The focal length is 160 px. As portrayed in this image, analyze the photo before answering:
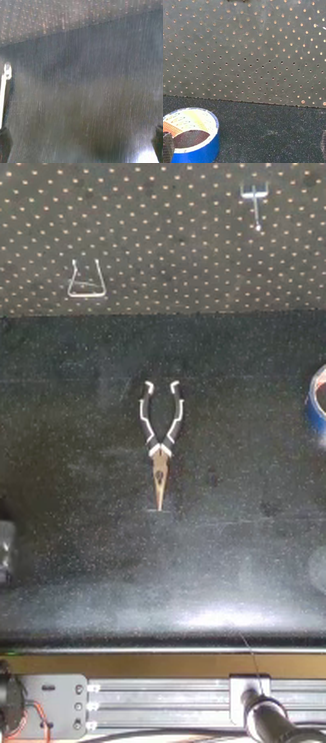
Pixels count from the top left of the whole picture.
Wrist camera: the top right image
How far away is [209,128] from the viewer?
28.4cm

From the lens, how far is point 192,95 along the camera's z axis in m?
0.39

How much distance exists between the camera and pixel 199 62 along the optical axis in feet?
1.15

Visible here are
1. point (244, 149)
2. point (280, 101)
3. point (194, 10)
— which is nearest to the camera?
point (244, 149)

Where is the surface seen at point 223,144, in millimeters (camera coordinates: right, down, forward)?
(-36, 109, 273)

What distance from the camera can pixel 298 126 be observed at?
1.045 feet

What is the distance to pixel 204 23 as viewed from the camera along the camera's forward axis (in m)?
0.31

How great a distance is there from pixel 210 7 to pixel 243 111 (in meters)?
0.22

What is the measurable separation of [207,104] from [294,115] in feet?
0.65

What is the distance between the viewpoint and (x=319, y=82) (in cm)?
34.8

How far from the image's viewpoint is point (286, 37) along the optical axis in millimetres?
311

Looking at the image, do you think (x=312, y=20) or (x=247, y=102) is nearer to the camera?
(x=312, y=20)

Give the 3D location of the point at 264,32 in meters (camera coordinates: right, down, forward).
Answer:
(0.038, -0.095, 0.310)

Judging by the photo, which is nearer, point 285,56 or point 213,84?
point 285,56

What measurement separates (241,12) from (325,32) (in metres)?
0.16

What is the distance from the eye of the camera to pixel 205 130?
0.973 ft

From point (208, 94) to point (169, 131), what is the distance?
0.454 ft
